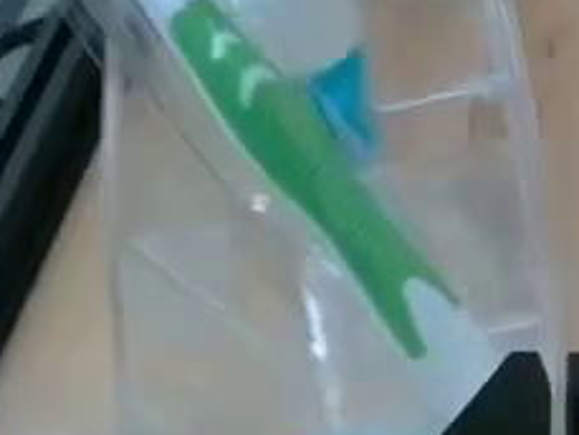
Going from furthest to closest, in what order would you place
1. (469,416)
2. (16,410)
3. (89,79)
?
(89,79), (16,410), (469,416)

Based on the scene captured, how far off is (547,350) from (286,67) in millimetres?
89

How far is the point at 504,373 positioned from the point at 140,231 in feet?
0.521

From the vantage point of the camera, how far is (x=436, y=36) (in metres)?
0.228

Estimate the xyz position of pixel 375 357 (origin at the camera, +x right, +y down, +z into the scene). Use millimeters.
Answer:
(20, 33, 192)

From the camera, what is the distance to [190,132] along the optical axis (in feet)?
0.810

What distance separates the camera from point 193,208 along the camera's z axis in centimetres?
23.5

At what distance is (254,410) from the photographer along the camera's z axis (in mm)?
202

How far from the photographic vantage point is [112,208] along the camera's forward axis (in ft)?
0.801

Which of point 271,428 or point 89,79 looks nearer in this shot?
point 271,428

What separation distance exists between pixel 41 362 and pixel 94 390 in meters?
0.020

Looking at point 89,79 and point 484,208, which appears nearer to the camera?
point 484,208

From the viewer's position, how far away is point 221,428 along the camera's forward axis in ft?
0.667

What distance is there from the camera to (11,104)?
0.252m

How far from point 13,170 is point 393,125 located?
104 mm

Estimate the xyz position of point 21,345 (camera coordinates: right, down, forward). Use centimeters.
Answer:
(-7.0, 3.4, 23.9)

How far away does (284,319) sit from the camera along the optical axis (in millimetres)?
209

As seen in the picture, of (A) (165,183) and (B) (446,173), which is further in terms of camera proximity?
(A) (165,183)

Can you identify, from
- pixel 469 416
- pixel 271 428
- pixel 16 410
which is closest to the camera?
pixel 469 416

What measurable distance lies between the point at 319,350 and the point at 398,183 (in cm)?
4.7

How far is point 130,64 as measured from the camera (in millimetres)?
262

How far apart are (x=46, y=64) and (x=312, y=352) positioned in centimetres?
12.0

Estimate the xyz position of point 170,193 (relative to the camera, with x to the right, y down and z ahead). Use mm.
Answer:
(-31, -7, 241)
